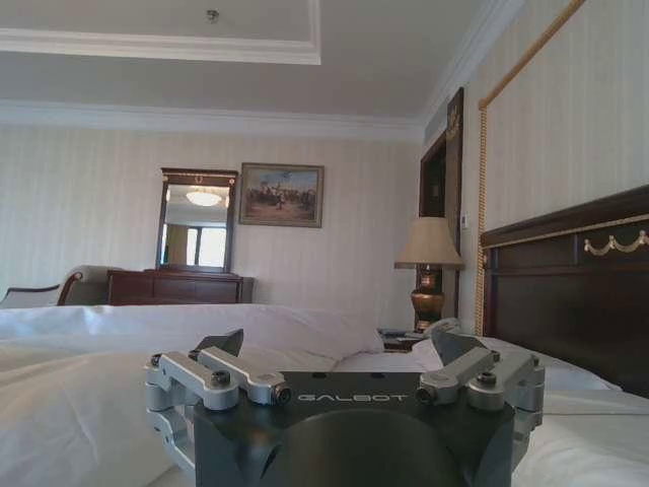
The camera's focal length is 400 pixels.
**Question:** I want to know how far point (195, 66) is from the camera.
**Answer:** 302.2 cm.

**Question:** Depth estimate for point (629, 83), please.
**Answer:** 115.1 cm.

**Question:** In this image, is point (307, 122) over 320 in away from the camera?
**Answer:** No.

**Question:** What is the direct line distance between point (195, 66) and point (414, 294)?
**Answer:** 234.2 cm.

